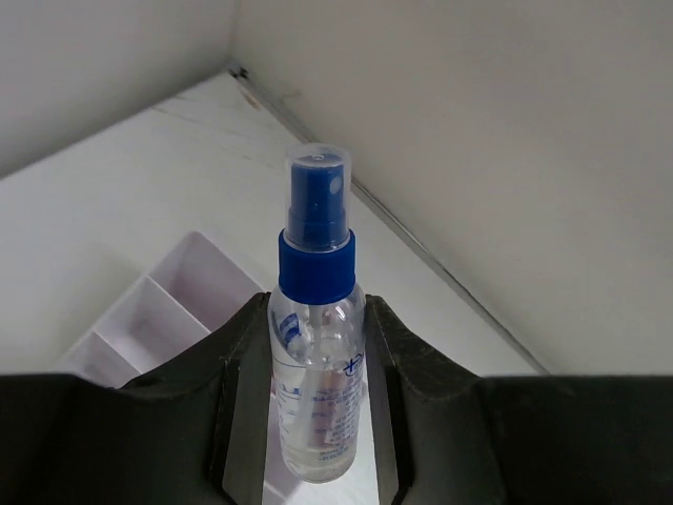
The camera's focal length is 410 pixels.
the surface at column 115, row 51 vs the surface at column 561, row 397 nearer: the surface at column 561, row 397
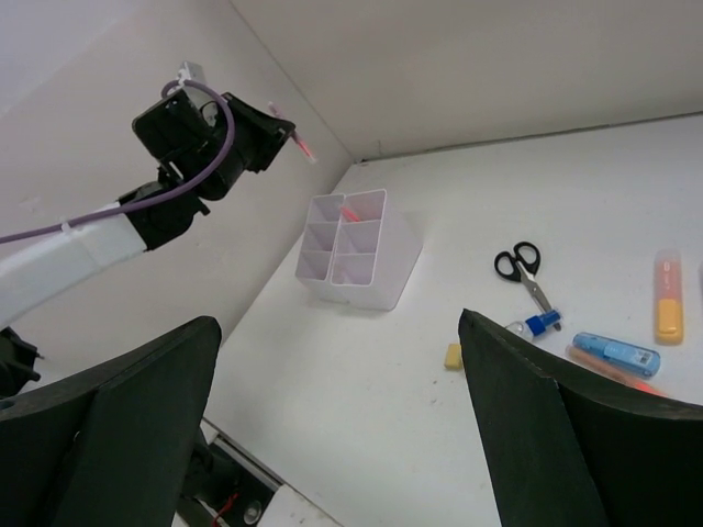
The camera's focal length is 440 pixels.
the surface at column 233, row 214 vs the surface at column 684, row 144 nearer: the surface at column 684, row 144
